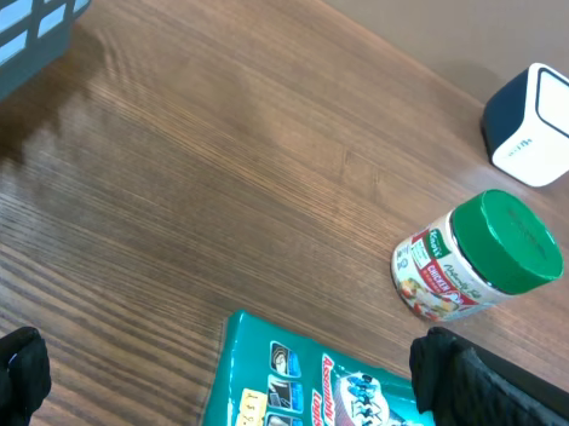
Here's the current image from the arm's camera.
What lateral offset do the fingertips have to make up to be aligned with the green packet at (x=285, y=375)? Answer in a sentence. In the left-right direction, the green packet at (x=285, y=375) is displaced from the claw by 1.0 inches to the right.
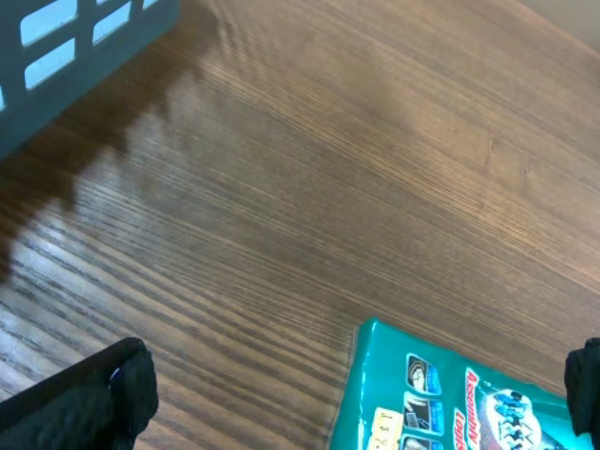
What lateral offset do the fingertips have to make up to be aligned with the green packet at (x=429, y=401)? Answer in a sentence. In the left-right direction, the green packet at (x=429, y=401) is displaced from the claw by 1.1 inches to the right.
